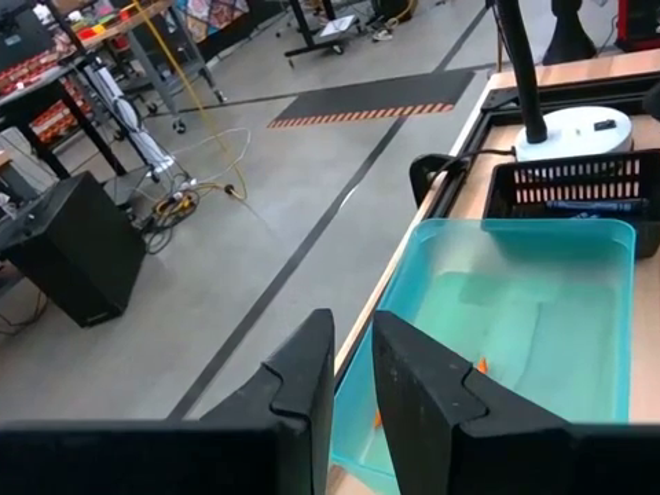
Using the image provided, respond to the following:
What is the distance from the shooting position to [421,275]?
46.4cm

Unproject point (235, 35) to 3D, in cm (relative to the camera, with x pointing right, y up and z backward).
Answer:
(-117.6, 263.8, -548.9)

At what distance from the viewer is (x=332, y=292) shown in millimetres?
1793

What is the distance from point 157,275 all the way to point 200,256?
0.257 meters

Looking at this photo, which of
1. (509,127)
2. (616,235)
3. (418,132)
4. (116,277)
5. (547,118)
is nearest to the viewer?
(616,235)

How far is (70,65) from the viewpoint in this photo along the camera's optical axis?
2.734 meters

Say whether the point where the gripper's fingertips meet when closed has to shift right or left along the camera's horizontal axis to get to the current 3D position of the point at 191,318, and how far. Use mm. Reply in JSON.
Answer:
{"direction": "left", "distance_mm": 637}

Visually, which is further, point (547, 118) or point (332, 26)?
point (332, 26)

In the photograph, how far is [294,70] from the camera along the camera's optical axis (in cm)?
416.7

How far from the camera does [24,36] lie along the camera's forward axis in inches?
102.87

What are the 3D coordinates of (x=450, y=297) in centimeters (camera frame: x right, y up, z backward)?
(12.1, -5.1, -45.6)

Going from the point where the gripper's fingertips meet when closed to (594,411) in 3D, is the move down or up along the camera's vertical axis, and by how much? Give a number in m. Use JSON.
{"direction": "down", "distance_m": 0.100}

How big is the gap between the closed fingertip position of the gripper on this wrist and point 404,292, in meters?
0.339

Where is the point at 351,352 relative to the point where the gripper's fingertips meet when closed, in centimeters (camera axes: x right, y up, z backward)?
(1.4, -8.1, -31.9)

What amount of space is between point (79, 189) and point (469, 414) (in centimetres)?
248.0

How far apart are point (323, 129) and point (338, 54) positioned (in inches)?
56.40

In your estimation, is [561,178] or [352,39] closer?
[561,178]

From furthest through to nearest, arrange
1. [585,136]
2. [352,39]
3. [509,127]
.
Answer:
[352,39], [509,127], [585,136]

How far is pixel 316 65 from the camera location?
4041 millimetres

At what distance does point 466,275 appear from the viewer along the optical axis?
0.469 meters

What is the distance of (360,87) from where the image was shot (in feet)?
10.831

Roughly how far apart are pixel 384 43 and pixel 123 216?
2645 mm

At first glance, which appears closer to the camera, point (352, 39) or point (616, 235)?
point (616, 235)

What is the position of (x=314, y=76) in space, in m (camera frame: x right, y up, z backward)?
(-0.142, 1.478, -3.852)

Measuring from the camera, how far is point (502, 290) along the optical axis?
17.33 inches

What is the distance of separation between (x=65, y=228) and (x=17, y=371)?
32.68 inches

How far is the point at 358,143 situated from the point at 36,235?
174.1 centimetres
